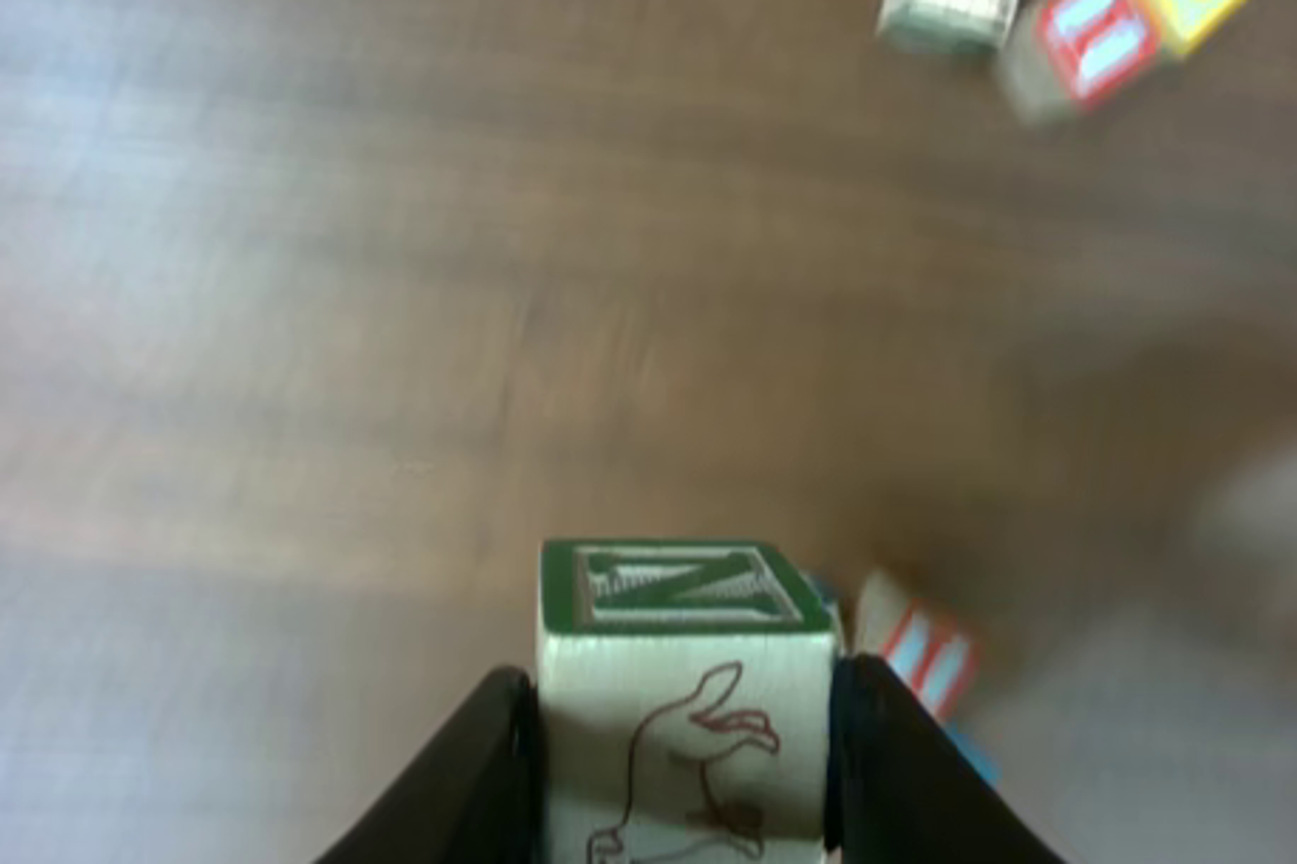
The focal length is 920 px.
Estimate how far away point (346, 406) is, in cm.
27.7
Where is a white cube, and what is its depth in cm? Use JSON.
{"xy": [689, 633], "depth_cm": 8.5}
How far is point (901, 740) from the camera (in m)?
0.07
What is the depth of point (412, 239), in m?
0.27
